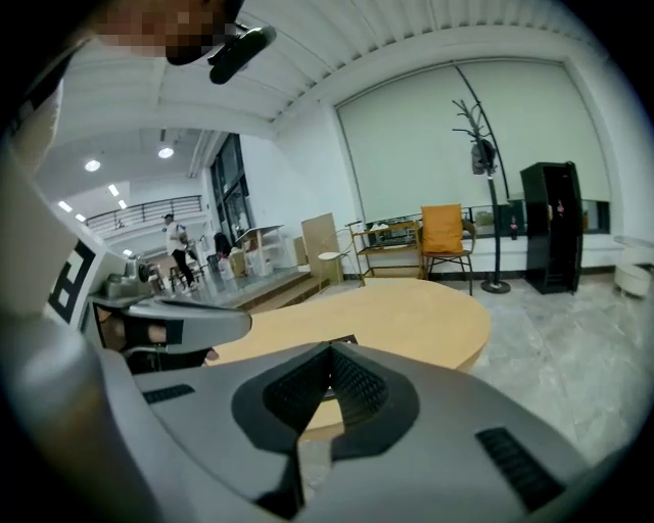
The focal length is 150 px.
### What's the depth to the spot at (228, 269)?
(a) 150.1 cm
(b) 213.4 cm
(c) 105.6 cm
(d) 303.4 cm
d

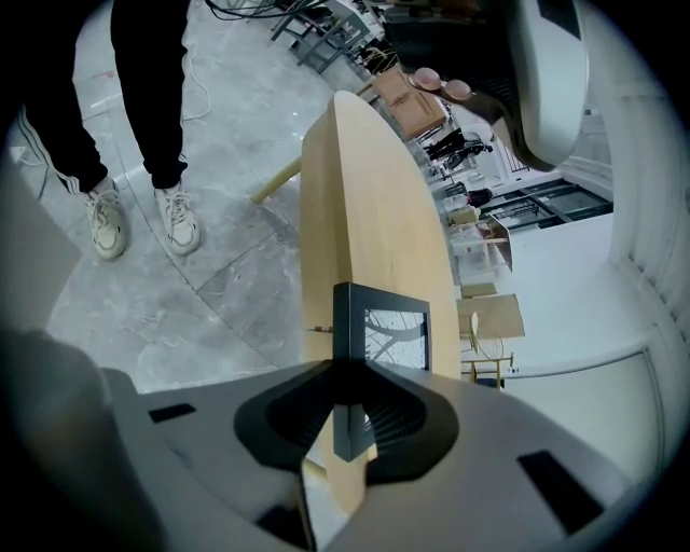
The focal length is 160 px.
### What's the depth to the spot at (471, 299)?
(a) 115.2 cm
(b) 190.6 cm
b

